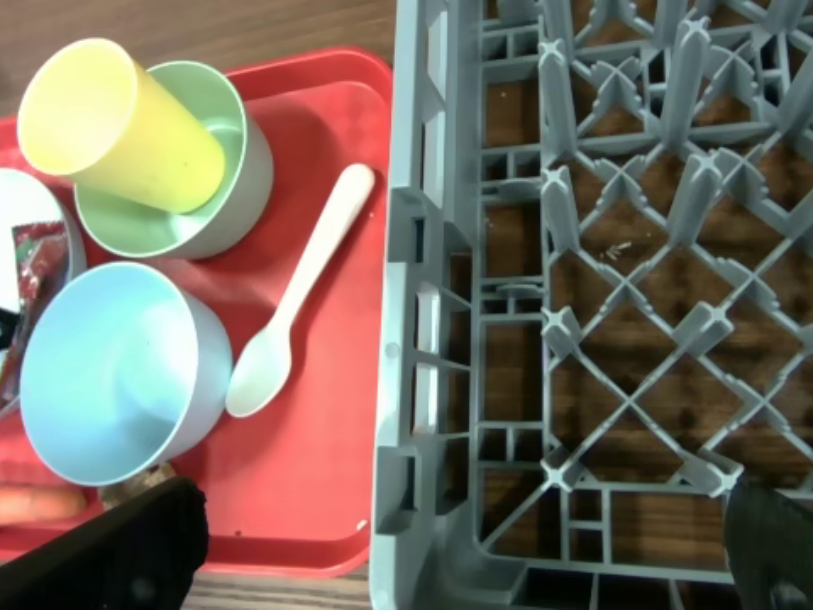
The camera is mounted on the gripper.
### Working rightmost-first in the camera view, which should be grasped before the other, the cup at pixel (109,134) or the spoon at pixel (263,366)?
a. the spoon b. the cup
a

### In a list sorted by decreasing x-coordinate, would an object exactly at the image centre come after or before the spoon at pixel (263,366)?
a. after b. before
b

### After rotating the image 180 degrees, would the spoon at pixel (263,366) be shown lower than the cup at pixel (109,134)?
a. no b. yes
a

